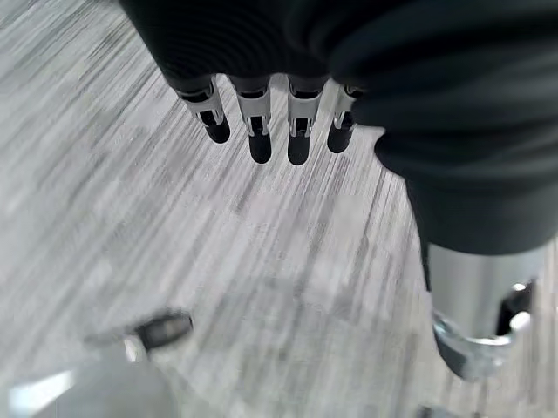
farther from lens, the spot at pixel column 187, row 234 or the spot at pixel column 202, row 64: spot at pixel column 187, row 234
the spot at pixel column 303, row 109 depth value (m): 0.130
the spot at pixel column 290, row 212 z distance from camera (m): 0.684
the spot at pixel column 87, row 211 observed depth (m): 0.575
the spot at pixel column 521, row 320 camera range (m): 0.069
the spot at pixel column 209, row 361 depth (m): 0.536
the spot at pixel column 87, row 211 to the spot at pixel column 187, row 234 dist (m): 0.208
